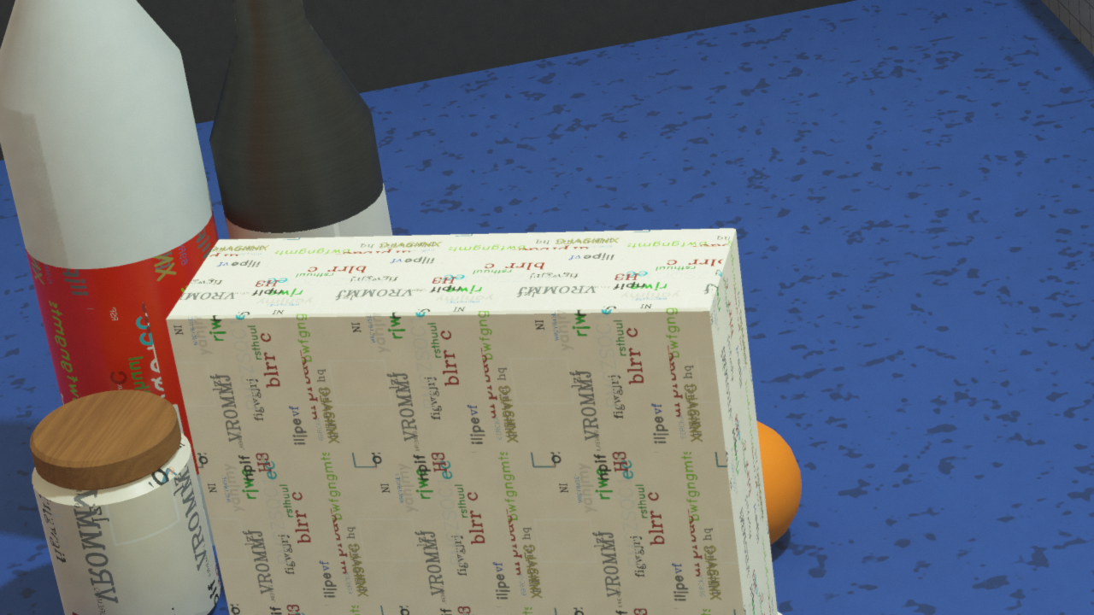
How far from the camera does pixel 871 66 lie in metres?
1.759

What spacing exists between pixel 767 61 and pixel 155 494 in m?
0.663

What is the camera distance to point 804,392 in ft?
4.638

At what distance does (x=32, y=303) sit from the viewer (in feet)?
5.298

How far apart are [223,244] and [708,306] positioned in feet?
0.591

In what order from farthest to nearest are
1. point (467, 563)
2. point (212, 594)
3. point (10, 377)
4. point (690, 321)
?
point (10, 377), point (212, 594), point (467, 563), point (690, 321)

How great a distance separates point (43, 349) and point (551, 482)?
0.705 meters

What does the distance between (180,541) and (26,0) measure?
0.249m

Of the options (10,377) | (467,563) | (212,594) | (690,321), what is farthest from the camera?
(10,377)

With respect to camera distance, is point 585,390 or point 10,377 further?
point 10,377

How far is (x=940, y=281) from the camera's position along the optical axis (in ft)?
4.917

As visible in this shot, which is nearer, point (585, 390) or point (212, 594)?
point (585, 390)

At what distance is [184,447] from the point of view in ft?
4.183

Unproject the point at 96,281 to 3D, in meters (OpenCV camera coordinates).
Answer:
(-0.204, -0.012, 1.286)

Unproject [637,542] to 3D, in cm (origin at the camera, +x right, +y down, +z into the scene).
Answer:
(2.9, 7.6, 92.0)

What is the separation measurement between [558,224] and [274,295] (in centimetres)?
70.7

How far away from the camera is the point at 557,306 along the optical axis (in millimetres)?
887

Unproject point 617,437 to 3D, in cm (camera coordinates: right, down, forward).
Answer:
(2.2, 4.1, 90.2)

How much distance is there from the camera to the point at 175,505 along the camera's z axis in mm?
1262

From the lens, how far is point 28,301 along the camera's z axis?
1617 millimetres

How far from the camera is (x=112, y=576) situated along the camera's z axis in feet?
4.138

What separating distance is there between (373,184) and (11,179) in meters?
0.165
